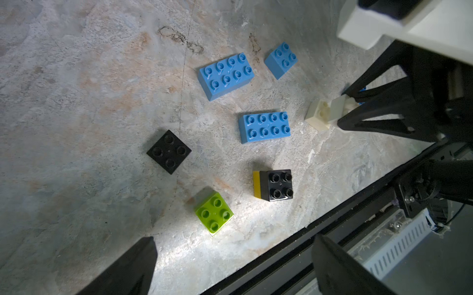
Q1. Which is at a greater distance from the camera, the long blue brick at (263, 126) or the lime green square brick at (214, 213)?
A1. The long blue brick

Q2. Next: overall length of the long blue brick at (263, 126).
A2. 3 in

